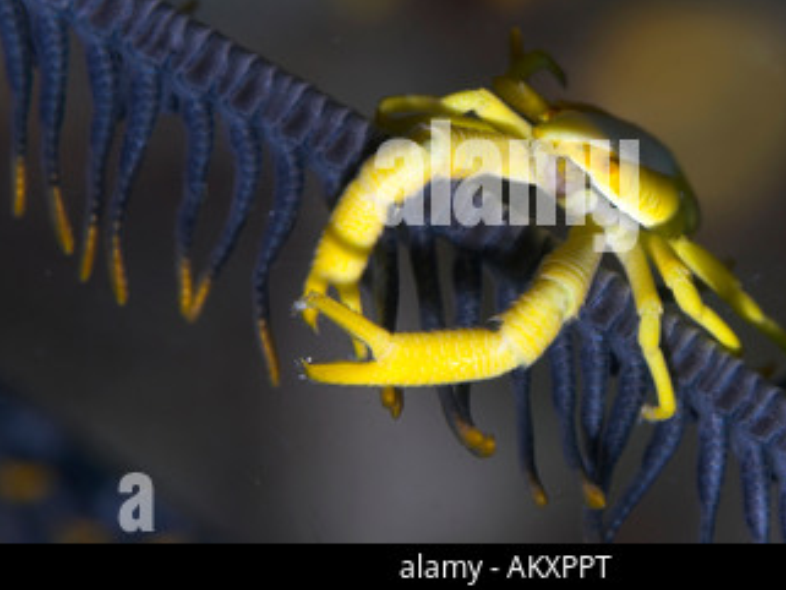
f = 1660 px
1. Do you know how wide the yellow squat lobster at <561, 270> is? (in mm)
19 mm
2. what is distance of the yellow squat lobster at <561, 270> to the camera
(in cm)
Maybe 7.4 cm.
